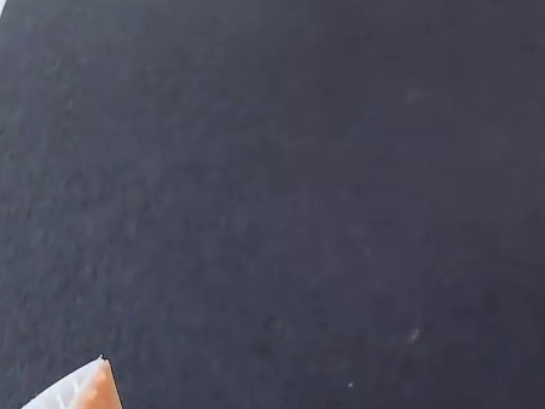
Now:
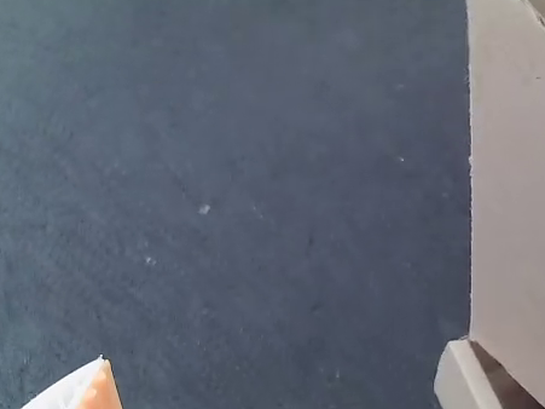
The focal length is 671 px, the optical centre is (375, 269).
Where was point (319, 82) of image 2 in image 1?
[526, 207]
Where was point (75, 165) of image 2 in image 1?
[263, 270]
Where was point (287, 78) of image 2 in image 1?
[493, 199]
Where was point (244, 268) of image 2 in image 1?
[455, 399]
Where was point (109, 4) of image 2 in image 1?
[288, 90]
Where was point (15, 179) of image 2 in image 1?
[189, 276]
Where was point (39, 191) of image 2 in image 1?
[220, 294]
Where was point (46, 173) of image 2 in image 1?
[228, 275]
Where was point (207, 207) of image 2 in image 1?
[415, 333]
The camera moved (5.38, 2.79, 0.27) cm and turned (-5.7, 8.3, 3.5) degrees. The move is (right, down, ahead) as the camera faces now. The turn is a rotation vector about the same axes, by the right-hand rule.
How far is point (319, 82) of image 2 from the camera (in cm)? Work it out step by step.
Same point in image 1: (526, 207)
Lens distortion: too large to triangulate
Depth ~ 33.0 cm
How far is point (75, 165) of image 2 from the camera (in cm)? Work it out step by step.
Same point in image 1: (263, 270)
Lens distortion: too large to triangulate
Depth ~ 31.4 cm
